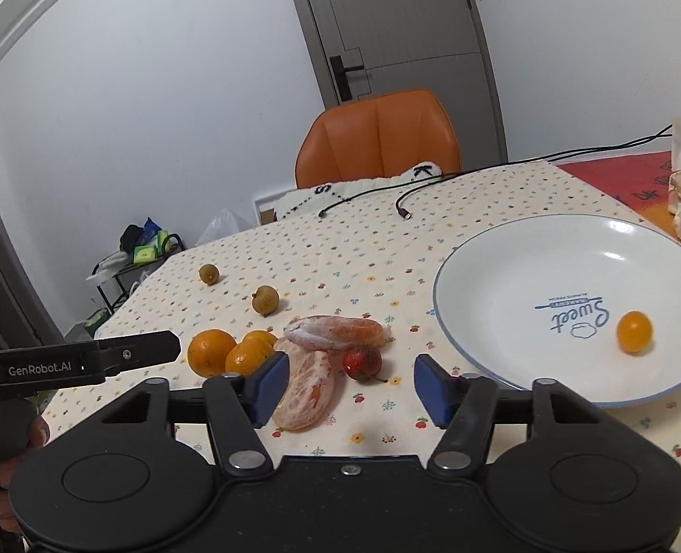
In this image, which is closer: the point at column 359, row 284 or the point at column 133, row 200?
The point at column 359, row 284
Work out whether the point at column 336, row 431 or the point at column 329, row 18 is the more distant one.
The point at column 329, row 18
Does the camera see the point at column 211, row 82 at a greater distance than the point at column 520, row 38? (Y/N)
Y
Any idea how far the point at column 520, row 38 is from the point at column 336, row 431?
Approx. 160.1 cm
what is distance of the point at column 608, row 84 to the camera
Approx. 69.9 cm
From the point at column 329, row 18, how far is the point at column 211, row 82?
Approx. 68.3 cm
